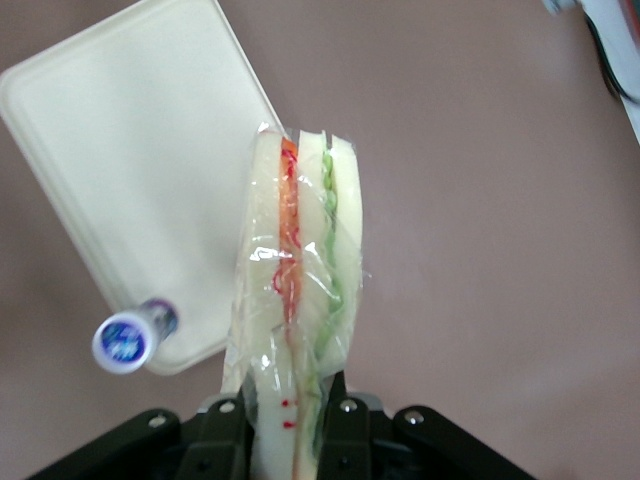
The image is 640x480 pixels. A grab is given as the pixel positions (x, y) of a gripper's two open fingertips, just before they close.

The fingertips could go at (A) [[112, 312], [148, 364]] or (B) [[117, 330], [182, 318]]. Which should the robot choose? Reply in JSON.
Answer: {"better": "A", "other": "finger_hits_object"}

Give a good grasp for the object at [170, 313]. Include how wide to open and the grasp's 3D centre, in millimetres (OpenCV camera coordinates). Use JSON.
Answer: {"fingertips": [[114, 305], [158, 364]], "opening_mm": 76, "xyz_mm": [-193, 97, 394]}

